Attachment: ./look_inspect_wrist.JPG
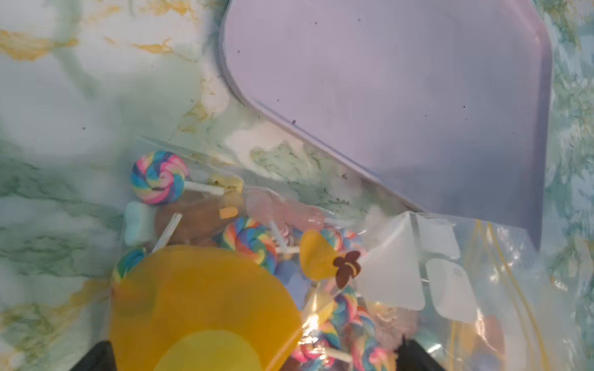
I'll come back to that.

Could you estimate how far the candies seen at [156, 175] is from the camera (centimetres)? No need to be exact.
It's about 15 centimeters away.
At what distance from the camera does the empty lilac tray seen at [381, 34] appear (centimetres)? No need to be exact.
Approximately 27 centimeters.
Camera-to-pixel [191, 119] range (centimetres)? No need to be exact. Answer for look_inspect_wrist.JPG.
I'd estimate 17 centimeters.
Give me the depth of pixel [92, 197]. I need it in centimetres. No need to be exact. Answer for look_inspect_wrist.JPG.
I'd estimate 14 centimeters.
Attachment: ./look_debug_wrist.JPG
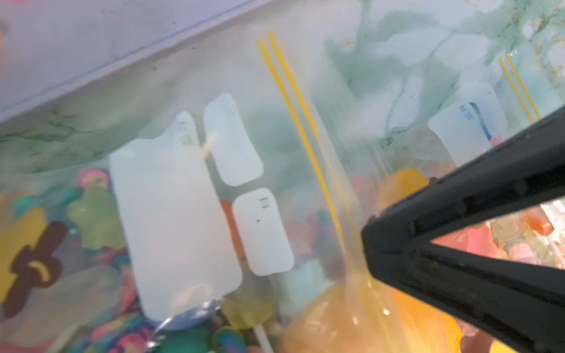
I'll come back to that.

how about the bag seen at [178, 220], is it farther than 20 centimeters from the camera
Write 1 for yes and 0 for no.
0
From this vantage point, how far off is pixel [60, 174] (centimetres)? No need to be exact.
Looks like 16 centimeters.
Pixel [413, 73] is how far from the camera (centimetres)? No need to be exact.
Approximately 19 centimeters.
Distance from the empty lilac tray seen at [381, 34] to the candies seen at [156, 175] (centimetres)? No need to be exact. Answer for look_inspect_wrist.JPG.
Looks like 20 centimeters.
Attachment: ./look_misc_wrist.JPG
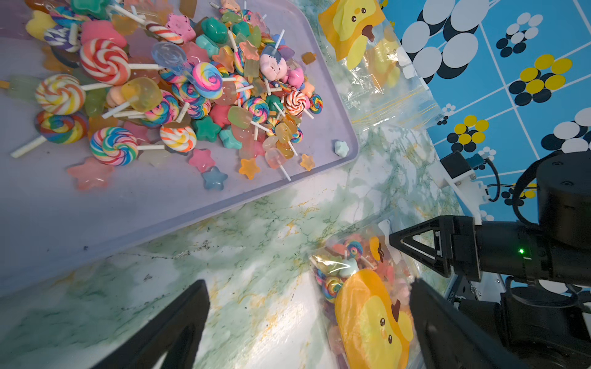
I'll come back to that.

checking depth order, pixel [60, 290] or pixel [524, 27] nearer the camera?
It's pixel [60, 290].
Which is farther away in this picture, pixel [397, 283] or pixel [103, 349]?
Pixel [397, 283] lies farther out.
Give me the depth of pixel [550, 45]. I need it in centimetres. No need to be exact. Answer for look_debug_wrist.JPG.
21 centimeters or so.
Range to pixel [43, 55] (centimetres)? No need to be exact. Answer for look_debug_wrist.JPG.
Somewhere near 17 centimeters.
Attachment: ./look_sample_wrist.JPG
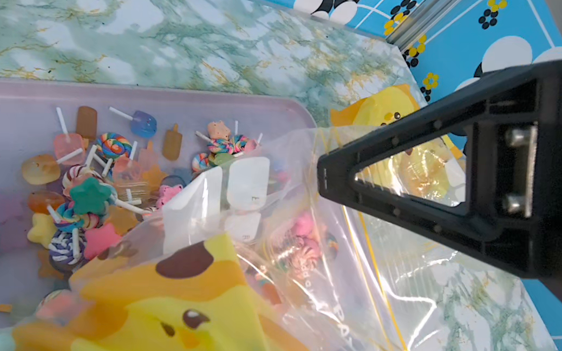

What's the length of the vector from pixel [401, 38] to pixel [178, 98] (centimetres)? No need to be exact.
63 centimeters or so.
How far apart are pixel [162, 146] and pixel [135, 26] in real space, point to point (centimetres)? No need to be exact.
Best guess: 14 centimeters.
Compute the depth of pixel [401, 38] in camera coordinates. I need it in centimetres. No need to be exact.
Somewhere near 83 centimeters.
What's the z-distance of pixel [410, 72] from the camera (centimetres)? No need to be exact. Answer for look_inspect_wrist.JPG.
I'd say 29 centimeters.
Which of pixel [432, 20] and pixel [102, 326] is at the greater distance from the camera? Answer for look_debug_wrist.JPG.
The more distant is pixel [432, 20].
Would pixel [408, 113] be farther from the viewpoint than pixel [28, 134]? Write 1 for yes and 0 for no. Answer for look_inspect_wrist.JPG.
1
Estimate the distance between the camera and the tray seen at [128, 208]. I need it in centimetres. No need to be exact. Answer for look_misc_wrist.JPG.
Estimated at 15 centimeters.
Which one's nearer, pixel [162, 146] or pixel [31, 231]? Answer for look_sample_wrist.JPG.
Pixel [31, 231] is nearer the lens.
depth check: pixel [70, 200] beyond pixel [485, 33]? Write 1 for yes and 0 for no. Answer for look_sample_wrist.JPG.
0
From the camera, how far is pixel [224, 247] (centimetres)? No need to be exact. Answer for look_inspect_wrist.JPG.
It's roughly 15 centimeters from the lens.
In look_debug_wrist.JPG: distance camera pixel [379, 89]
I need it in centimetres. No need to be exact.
Maybe 19 centimeters.
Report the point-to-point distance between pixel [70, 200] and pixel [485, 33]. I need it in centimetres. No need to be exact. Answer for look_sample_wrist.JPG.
roughly 77 centimeters
